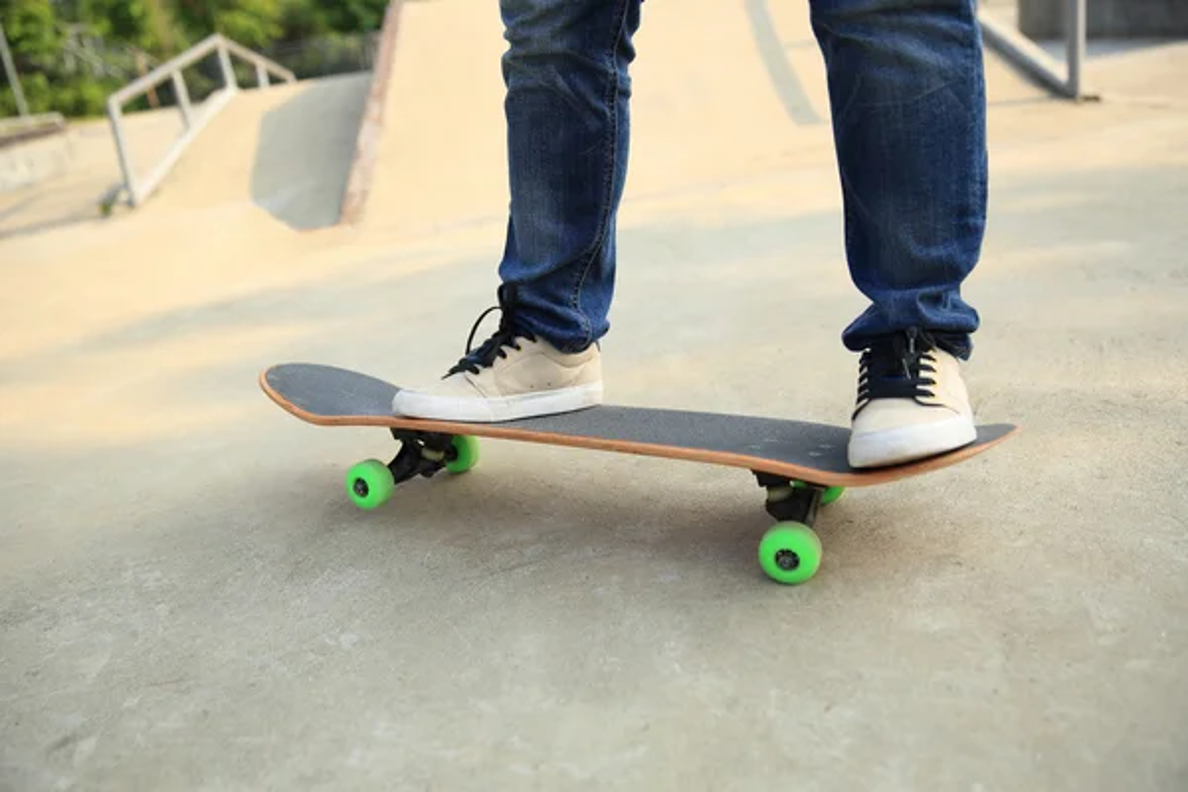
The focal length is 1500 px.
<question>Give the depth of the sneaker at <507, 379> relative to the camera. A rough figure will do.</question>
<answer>about 1.6 meters</answer>
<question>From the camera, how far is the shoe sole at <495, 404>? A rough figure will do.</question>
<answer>about 1.6 meters</answer>
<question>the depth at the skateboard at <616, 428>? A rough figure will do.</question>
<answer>about 1.6 meters</answer>
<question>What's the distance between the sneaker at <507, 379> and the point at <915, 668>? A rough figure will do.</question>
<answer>about 0.6 meters</answer>
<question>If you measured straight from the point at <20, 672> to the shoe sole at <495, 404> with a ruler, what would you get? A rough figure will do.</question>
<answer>about 0.5 meters</answer>
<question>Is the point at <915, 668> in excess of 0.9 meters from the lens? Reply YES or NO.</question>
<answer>YES</answer>
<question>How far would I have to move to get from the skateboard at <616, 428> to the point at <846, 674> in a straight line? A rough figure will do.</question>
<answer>about 0.4 meters</answer>
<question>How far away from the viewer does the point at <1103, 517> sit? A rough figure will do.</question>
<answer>about 1.5 meters</answer>
